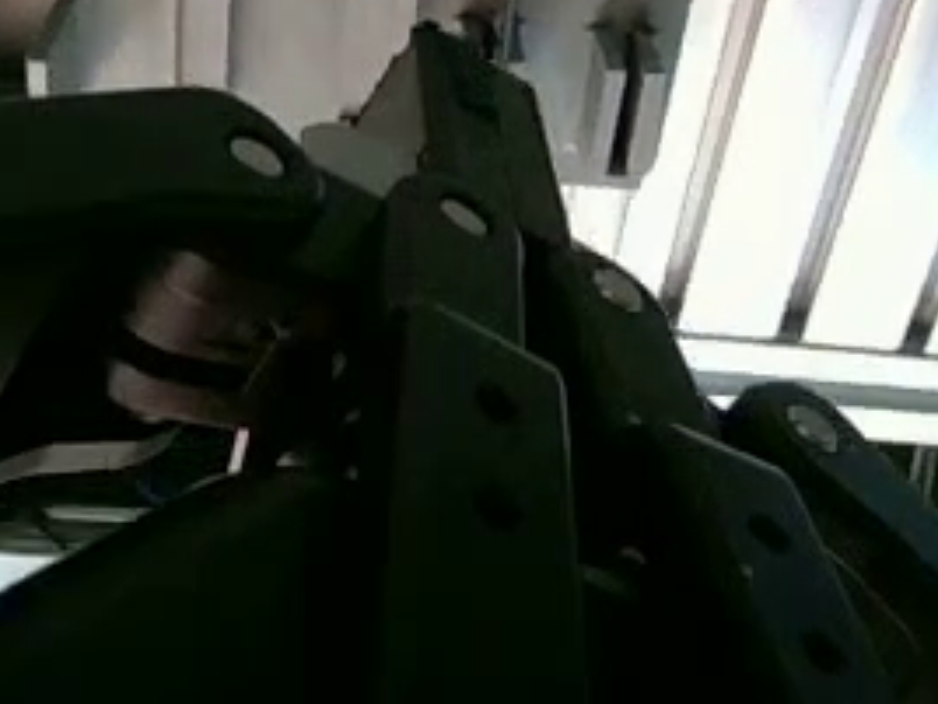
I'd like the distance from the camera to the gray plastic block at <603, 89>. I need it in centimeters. about 35.4 centimetres
